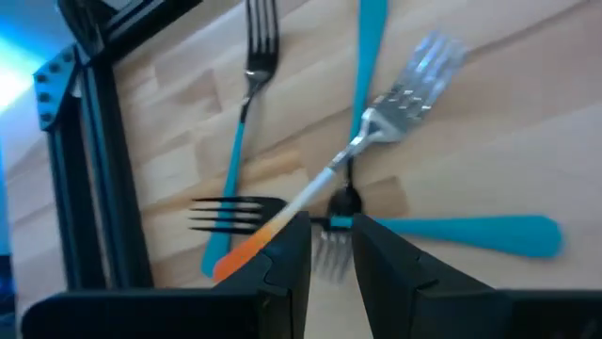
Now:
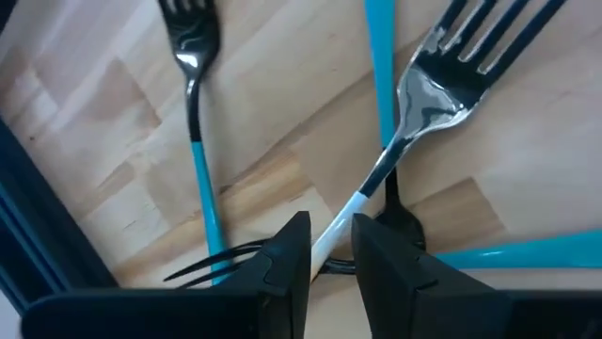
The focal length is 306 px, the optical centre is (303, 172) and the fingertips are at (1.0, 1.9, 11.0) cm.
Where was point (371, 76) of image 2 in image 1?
[351, 108]
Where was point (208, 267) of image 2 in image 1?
[218, 204]
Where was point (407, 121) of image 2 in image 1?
[364, 134]
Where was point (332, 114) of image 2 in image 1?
[326, 125]
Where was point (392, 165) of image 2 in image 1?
[350, 157]
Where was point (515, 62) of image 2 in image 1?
[431, 113]
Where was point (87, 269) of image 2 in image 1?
[127, 205]
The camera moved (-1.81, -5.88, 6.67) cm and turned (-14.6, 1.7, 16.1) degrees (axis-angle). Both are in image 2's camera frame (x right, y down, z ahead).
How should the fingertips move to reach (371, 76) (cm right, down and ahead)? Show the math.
Match in image 1: (351, 108)
Lens distortion: small
With the camera's turn undone = (351, 108) rotated by (14.6, -1.7, -16.1) degrees = (313, 10)
Disparity in y = 10 − 76 = -66 px
Pixels from centre = 10 − 172 = -162 px
Depth = (focal length × move down − pixels from centre × move ahead) ÷ disparity = (306 × (-5.88) − (-162) × 6.67) ÷ (-66) = (-1799.28 − (-1080.54)) ÷ (-66) = -718.74 ÷ (-66) = 10.9 cm
Right of the camera = (x − centre x) × depth ÷ focal length = (371 − 303) × 10.9 ÷ 306 = 2.4 cm
Down from the camera = (y − centre y) × depth ÷ focal length = (76 − 172) × 10.9 ÷ 306 = -3.4 cm
Offset = (right, down, depth) − fingertips = (2.4, -3.4, 10.9) − (1.0, 1.9, 11.0) = (1.4, -5.3, -0.1) cm
Would closing now pinch that exact spot? no
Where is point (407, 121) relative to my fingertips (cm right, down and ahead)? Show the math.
Match in image 1: (364, 134)
Lens distortion: small
With the camera's turn undone = (364, 134) rotated by (14.6, -1.7, -16.1) degrees = (334, 36)
Disparity in y = 36 − 121 = -85 px
Pixels from centre = 36 − 172 = -136 px
Depth = (focal length × move down − pixels from centre × move ahead) ÷ disparity = (306 × (-5.88) − (-136) × 6.67) ÷ (-85) = (-1799.28 − (-907.12)) ÷ (-85) = -892.16 ÷ (-85) = 10.5 cm
Right of the camera = (x − centre x) × depth ÷ focal length = (407 − 303) × 10.5 ÷ 306 = 3.6 cm
Down from the camera = (y − centre y) × depth ÷ focal length = (121 − 172) × 10.5 ÷ 306 = -1.8 cm
Offset = (right, down, depth) − fingertips = (3.6, -1.8, 10.5) − (1.0, 1.9, 11.0) = (2.6, -3.7, -0.5) cm
Would closing now pinch that exact spot? no
